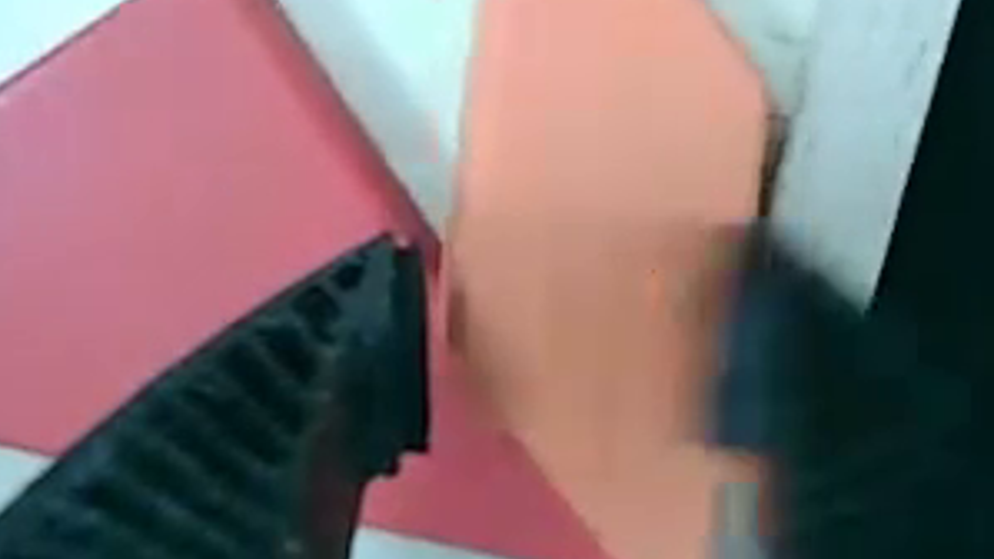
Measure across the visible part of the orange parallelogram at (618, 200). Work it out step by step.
Real span ~ 2.8 cm
Opposite edges: (455, 191), (760, 208)
Apparent span = sqrt((760 - 455)**2 + (208 - 191)**2) = 305 px
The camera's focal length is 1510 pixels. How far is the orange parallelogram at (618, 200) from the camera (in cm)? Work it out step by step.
Distance from the camera = focal length * real span / apparent span = 1510 * 2.8 / 305 = 13.9 cm
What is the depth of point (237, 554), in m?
0.094
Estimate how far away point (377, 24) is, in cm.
14.0
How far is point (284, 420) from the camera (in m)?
0.109
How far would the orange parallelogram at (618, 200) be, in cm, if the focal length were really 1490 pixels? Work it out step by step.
Distance from the camera = focal length * real span / apparent span = 1490 * 2.8 / 305 = 13.7 cm
